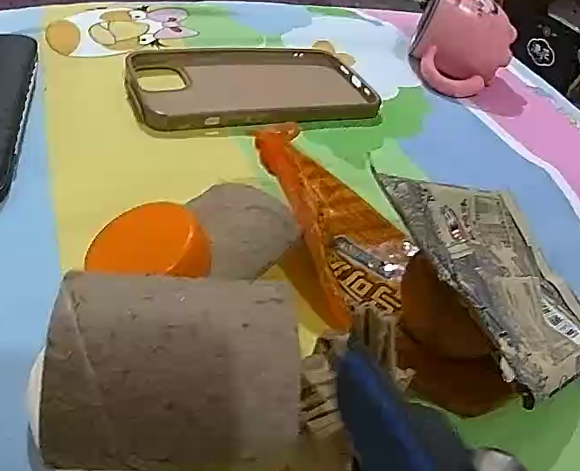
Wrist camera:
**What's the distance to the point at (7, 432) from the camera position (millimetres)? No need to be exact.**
135 mm

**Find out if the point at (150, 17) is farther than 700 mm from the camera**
No

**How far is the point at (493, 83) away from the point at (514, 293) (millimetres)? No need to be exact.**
292 mm

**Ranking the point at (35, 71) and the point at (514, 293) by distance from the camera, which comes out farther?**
The point at (35, 71)

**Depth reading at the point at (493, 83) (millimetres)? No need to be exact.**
424 mm

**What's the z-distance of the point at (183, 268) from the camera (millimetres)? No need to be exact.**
158 mm

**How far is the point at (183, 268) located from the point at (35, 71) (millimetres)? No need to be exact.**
201 mm

